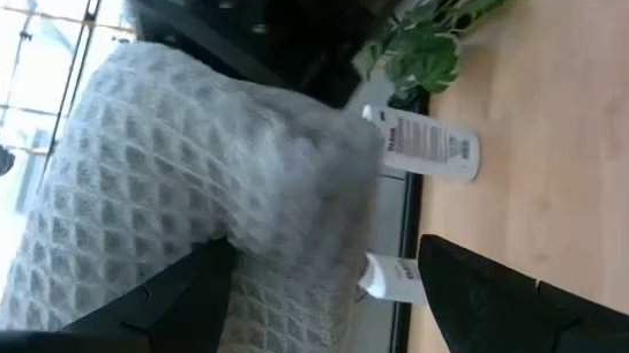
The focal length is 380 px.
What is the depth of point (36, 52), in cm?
314.4
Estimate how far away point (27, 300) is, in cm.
9.4
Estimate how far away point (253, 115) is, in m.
0.090
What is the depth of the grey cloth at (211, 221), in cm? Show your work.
Physical size ≈ 8.6 cm
Endpoints: (45, 177), (361, 261)
Size in the image = sqrt((361 - 45)^2 + (261 - 177)^2) = 327 px
Distance from the camera = focal length * physical size / size in the image = 380 * 8.6 / 327 = 10.0 cm
